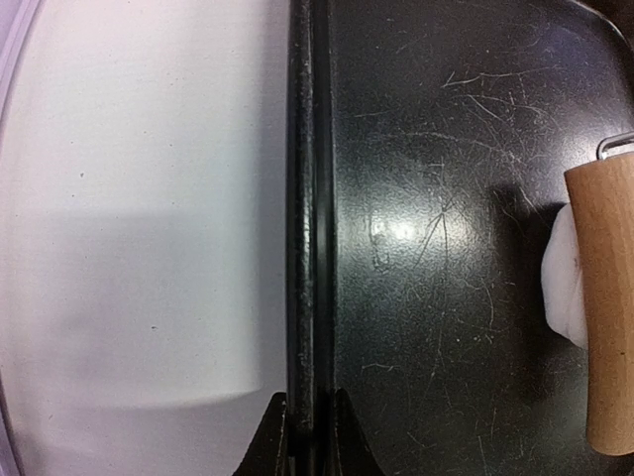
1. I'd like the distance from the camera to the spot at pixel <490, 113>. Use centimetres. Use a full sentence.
In camera coordinates, the spot at pixel <490, 113> has a depth of 11.3 cm.
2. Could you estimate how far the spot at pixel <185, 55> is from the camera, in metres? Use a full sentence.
The camera sees the spot at pixel <185, 55> at a depth of 0.102 m.
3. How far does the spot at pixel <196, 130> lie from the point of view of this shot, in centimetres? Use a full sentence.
Seen from the camera, the spot at pixel <196, 130> lies at a depth of 10.1 cm.
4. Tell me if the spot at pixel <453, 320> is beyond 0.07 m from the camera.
Yes
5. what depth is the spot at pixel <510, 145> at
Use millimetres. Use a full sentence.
The estimated depth of the spot at pixel <510, 145> from the camera is 113 mm.
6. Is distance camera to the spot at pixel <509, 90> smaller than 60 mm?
No
